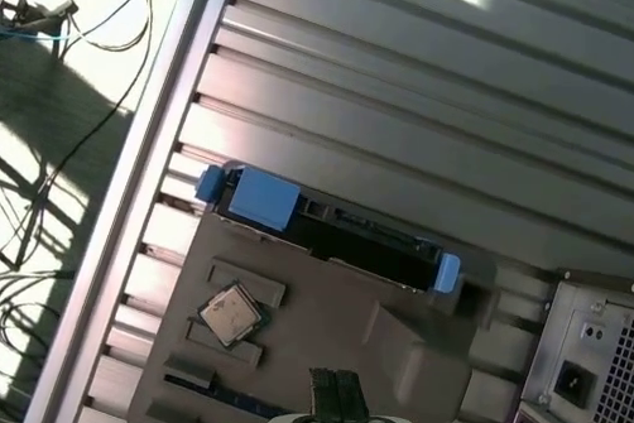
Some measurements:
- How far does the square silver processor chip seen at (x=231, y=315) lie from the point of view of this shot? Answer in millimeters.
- About 350 millimeters.
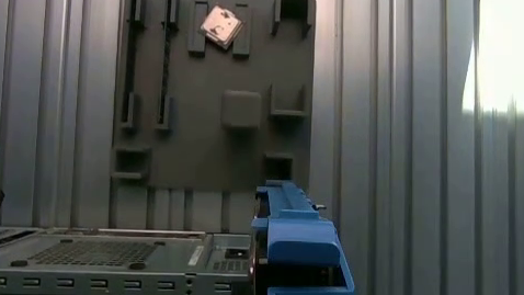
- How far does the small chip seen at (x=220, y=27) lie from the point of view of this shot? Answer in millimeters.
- About 457 millimeters.
